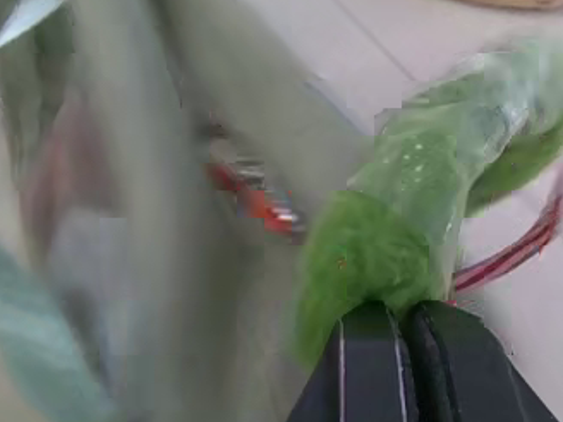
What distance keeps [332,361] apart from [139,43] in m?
0.151

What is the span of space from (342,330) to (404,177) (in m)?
0.026

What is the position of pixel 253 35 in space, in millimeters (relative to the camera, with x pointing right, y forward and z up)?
(-8, 213, 53)

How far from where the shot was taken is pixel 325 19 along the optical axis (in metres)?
0.468

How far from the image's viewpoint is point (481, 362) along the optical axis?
7.0 centimetres

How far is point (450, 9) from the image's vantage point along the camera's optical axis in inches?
18.75

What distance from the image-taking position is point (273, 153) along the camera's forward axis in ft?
0.622

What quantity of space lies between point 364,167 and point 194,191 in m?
0.095

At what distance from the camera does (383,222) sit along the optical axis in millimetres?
89

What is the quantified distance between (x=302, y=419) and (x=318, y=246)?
34 mm

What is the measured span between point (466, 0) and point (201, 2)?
31.4 cm

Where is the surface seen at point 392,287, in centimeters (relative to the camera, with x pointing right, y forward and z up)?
(1.4, 8.7, -1.0)

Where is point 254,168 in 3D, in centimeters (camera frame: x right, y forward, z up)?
(-0.7, 19.3, 1.2)

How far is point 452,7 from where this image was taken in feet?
1.568

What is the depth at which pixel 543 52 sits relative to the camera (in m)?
0.126

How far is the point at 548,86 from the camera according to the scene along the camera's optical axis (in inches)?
4.83

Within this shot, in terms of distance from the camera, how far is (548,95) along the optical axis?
0.401 ft
